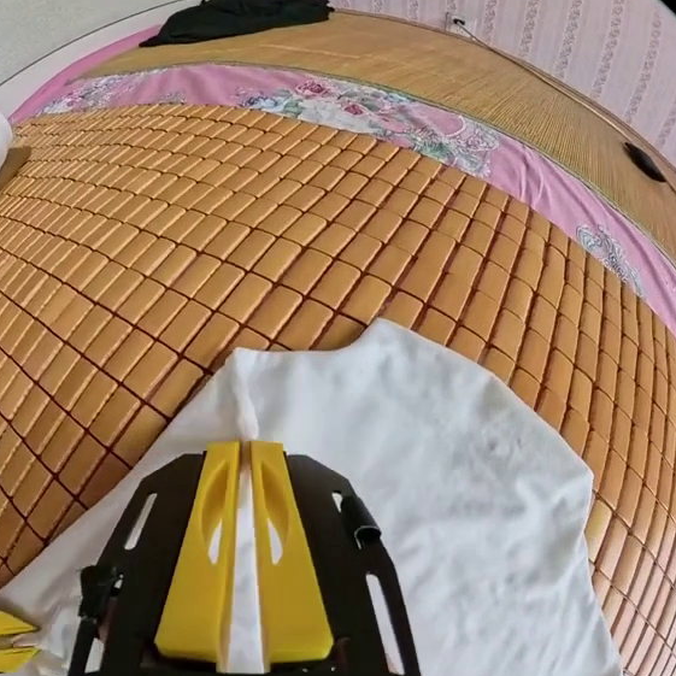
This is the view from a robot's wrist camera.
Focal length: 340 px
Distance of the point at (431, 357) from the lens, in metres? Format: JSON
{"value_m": 0.187}
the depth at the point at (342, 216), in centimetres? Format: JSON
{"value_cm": 25.5}
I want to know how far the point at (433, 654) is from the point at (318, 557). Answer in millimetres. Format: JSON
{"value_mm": 117}
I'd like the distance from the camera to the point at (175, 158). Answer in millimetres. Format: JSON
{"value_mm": 295}
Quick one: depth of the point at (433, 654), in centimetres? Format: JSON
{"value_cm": 11.2}
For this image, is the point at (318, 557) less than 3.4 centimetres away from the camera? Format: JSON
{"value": false}
